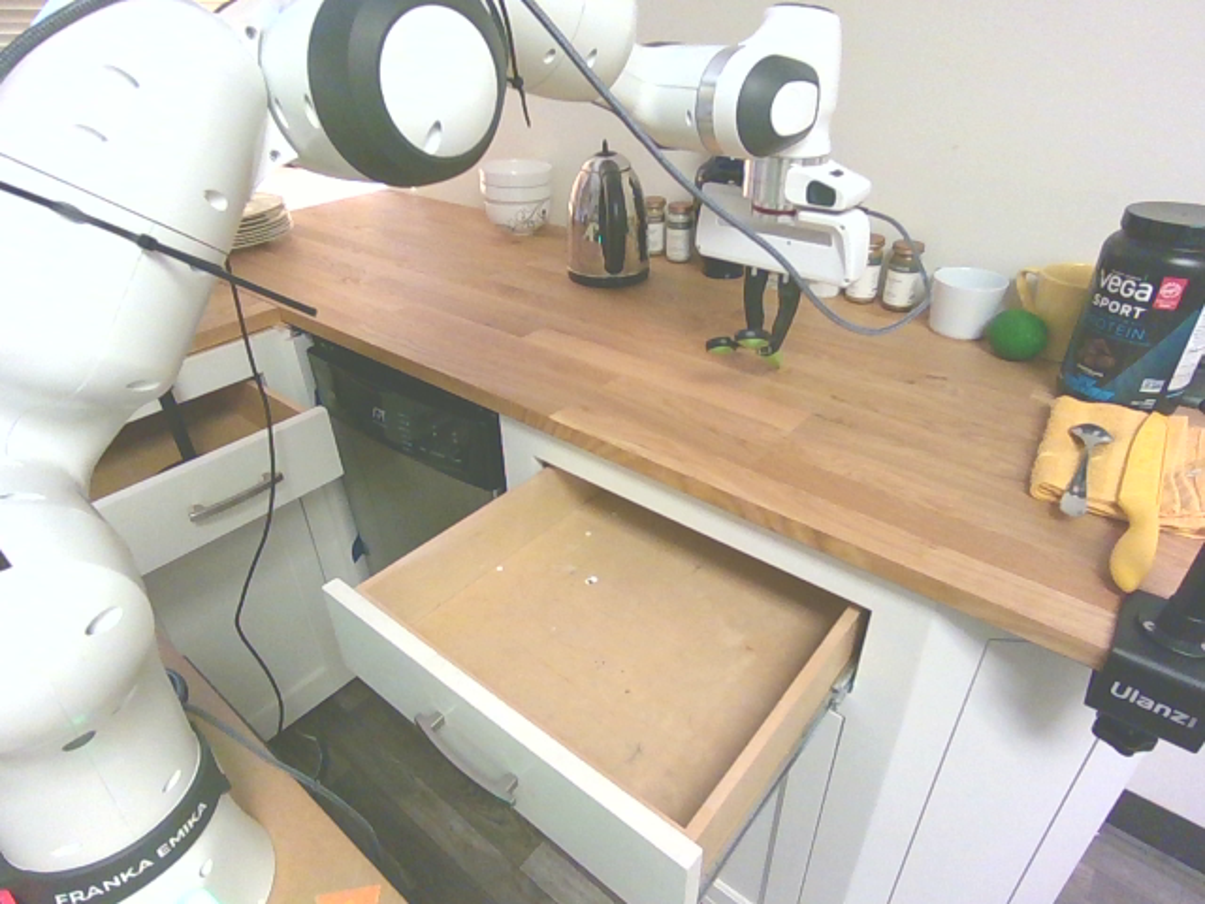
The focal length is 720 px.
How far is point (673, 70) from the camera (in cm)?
66.7
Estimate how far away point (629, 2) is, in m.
0.477
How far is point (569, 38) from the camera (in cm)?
46.0
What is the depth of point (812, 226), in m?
0.752
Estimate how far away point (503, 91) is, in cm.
38.1
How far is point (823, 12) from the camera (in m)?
0.656
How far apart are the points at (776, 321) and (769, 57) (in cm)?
28.9
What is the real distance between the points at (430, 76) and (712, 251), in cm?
54.8
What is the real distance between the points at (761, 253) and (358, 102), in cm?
55.1
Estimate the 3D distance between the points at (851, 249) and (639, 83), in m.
0.264
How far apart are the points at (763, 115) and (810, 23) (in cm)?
11.0
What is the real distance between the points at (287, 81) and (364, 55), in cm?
5.9
